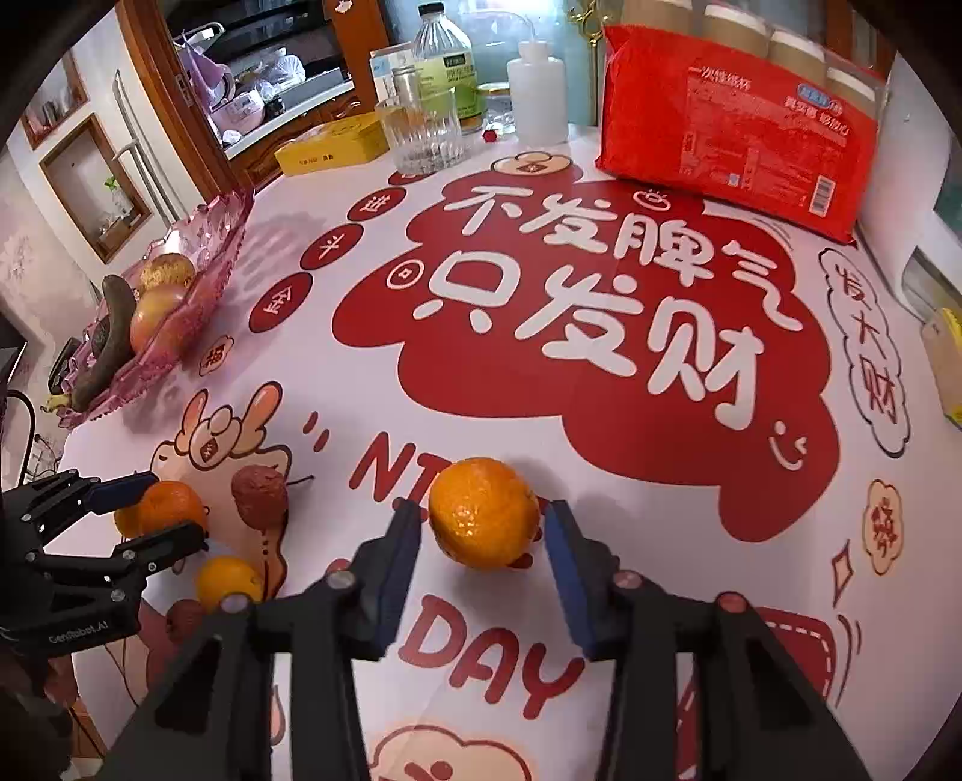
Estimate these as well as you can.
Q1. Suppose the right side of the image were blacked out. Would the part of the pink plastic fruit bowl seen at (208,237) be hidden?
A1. no

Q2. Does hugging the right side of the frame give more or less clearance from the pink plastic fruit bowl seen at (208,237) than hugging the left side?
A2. more

